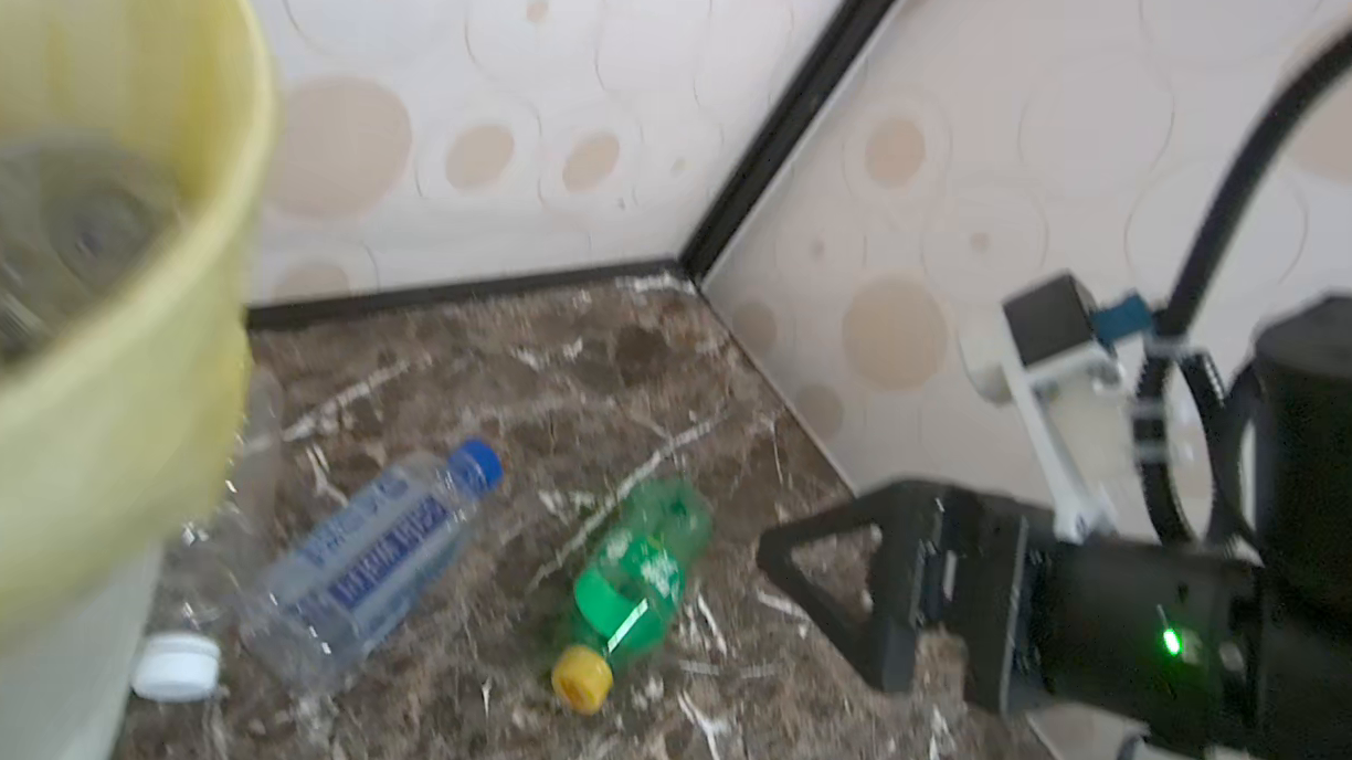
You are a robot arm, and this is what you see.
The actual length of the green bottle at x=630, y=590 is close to 15.4 cm.
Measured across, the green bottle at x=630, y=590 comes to 6.0 cm.
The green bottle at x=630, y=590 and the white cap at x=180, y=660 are 22.6 cm apart.
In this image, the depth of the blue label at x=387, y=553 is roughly 37.2 cm.
